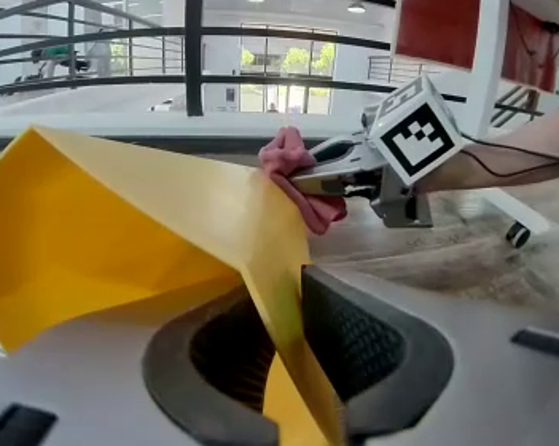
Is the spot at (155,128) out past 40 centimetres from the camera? yes
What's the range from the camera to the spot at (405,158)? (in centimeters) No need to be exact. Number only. 19
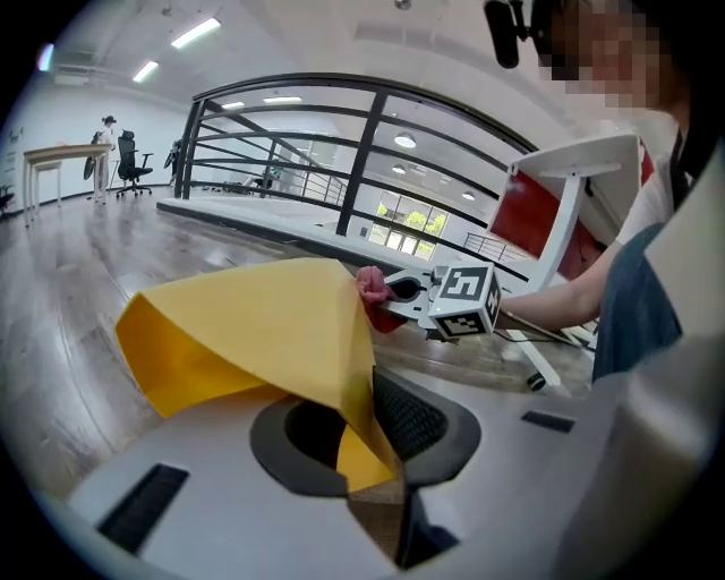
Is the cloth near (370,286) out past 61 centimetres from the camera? no
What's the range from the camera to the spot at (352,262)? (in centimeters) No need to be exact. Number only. 83
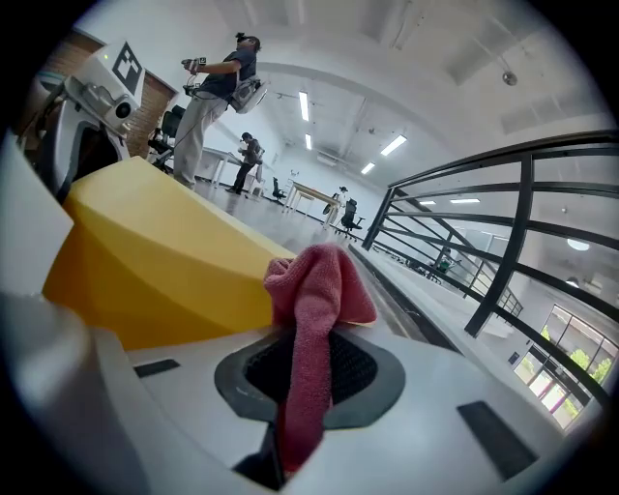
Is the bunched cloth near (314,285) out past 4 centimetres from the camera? yes
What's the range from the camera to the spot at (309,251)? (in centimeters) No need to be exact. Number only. 10
